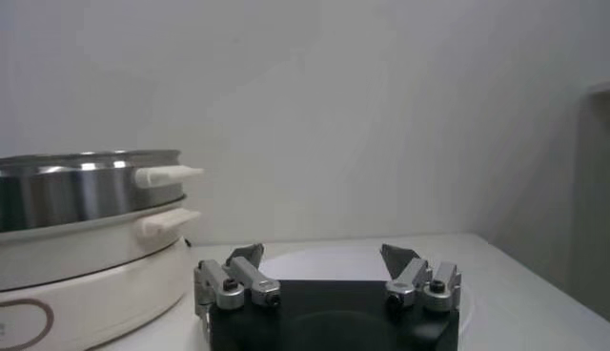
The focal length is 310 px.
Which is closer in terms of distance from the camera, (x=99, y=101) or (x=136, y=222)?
(x=136, y=222)

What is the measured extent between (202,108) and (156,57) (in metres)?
0.159

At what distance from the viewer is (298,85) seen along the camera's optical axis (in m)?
0.680

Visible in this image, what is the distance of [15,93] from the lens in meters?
0.772

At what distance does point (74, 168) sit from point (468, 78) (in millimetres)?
683

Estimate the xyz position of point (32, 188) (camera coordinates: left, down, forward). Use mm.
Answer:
(274, 11, 308)

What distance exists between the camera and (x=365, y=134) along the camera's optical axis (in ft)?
2.216

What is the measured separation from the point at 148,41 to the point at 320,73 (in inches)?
16.04

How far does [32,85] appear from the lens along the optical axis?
2.503 feet

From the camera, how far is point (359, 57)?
658 millimetres

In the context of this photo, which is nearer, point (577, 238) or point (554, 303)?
point (554, 303)

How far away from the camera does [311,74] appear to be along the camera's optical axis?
2.212 feet

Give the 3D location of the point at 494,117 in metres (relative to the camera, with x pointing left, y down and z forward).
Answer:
(-0.384, -0.122, 0.642)

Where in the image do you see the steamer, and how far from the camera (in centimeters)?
(86, 187), 33.4 centimeters

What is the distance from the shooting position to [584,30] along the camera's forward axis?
1.983ft

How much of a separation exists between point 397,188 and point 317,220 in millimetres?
191

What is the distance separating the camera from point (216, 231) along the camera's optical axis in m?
0.738

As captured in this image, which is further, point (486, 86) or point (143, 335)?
point (486, 86)
